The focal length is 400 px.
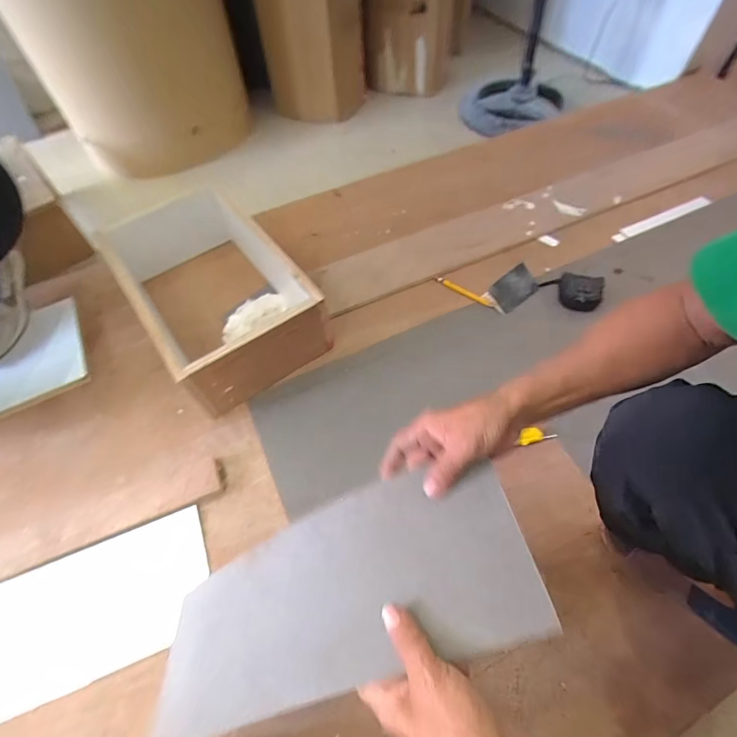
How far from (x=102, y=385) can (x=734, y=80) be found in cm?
209.1

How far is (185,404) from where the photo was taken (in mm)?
740

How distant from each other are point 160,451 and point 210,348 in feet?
0.69

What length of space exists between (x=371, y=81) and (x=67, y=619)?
6.231ft

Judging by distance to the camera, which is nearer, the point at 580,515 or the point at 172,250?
the point at 580,515

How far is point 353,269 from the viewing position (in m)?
0.92

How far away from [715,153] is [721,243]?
1.10 meters

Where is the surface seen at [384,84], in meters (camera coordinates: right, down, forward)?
(0.066, -1.199, 1.670)

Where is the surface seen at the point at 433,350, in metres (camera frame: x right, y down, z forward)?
(0.132, -0.037, 0.799)

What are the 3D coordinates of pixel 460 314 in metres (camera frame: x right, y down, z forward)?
(0.193, -0.114, 0.828)

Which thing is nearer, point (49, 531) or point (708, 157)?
point (49, 531)

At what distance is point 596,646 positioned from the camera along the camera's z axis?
0.53 m

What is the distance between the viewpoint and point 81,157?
128.5 cm

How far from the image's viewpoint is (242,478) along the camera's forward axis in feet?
2.21

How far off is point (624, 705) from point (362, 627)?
419mm

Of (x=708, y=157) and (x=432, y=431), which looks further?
(x=708, y=157)

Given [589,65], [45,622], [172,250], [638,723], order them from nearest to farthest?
[638,723]
[45,622]
[172,250]
[589,65]

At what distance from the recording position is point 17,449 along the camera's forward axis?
687mm

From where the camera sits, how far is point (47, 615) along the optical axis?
562 millimetres

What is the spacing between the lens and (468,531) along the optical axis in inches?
13.89

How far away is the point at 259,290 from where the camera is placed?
92.7cm

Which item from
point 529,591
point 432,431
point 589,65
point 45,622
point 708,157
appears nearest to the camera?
point 529,591

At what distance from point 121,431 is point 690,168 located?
1.47m
